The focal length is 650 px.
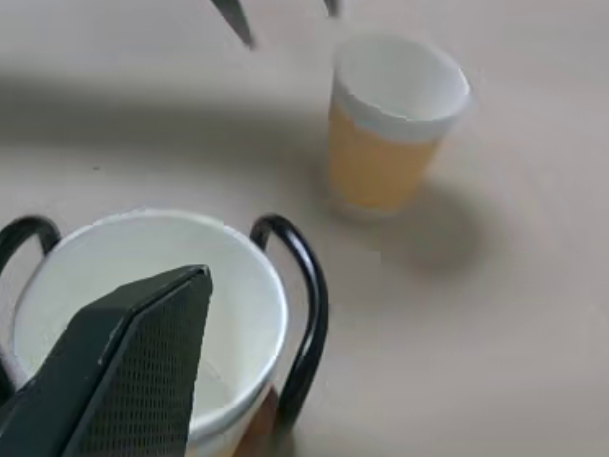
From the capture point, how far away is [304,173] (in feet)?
1.258

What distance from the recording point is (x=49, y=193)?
1.135ft

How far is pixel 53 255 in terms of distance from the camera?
0.182 metres

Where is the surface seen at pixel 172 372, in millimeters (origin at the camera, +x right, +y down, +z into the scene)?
(-18, 20, 89)

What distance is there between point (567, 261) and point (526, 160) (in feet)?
0.278

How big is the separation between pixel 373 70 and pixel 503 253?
0.436 ft

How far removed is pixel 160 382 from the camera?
8.4cm

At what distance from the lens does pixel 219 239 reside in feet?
0.634

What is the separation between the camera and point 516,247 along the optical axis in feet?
1.248

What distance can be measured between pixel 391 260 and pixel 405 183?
43 millimetres

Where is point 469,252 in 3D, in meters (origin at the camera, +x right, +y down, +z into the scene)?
(0.097, 0.014, 0.372)

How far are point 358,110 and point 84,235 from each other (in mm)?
170

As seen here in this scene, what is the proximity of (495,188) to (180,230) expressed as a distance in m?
0.269

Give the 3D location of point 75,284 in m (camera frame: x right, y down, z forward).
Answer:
(-0.063, 0.016, 0.185)

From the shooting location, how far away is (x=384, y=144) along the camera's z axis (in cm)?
32.6

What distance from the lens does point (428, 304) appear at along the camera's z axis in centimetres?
34.2

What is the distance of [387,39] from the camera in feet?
1.139
